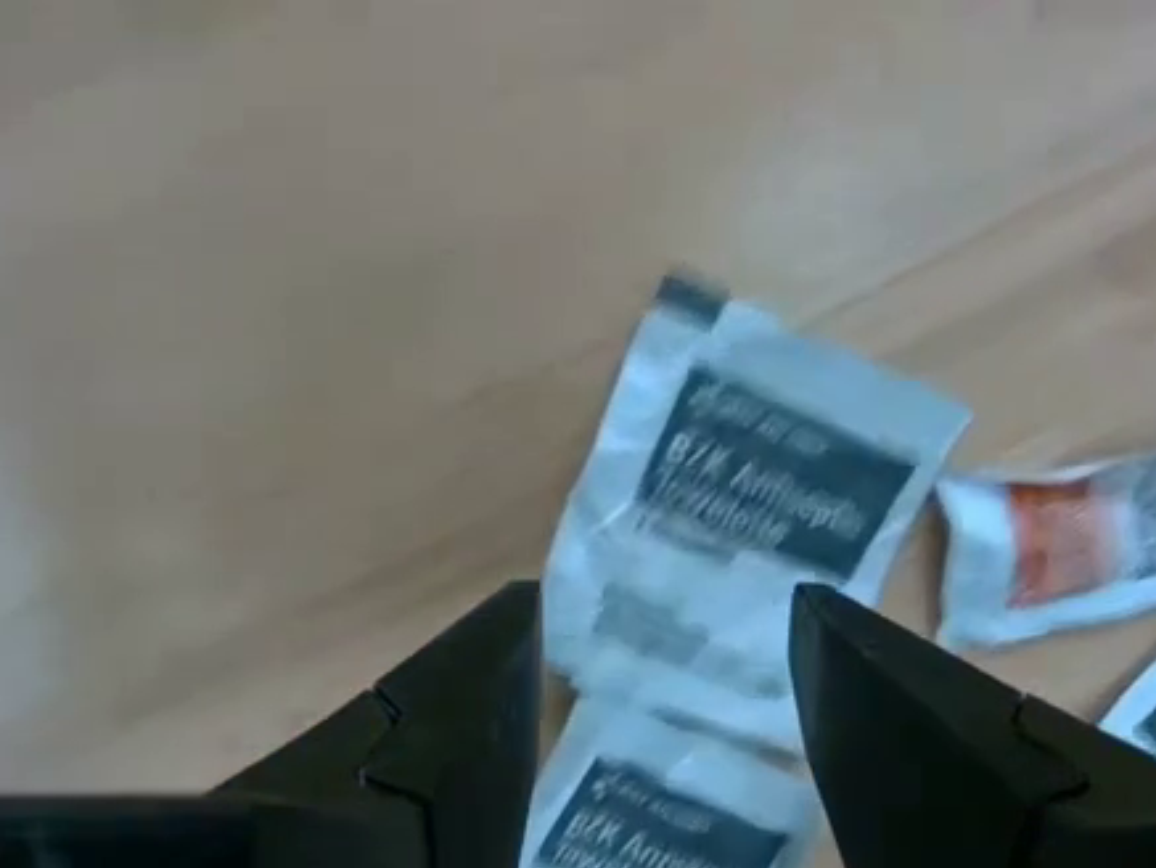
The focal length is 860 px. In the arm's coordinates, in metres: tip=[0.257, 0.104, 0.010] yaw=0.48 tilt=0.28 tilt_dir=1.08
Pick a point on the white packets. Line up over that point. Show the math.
White packets: pixel (755, 517)
Spot straight below the gripper: (637, 602)
Error right in the picture ≈ 0.016 m
Error up in the picture ≈ 0.012 m
Picture right, in the arm's axes = (cos(yaw), sin(yaw)) = (cos(0.48), sin(0.48)) = (0.887, 0.462)
Picture up, in the arm's axes = (-sin(yaw), cos(yaw)) = (-0.462, 0.887)
Move = error right × picture right + error up × picture up = 0.016 × (0.887, 0.462) + 0.012 × (-0.462, 0.887) = (0.009, 0.018) m
New position = tip + move = (0.257, 0.104) + (0.009, 0.018) = (0.266, 0.122) m
Length of the move = √(0.009² + 0.018²) = 0.02012 m
Lined up to begin with (within 0.02 m)? 0.02012 ≥ 0.02, so no
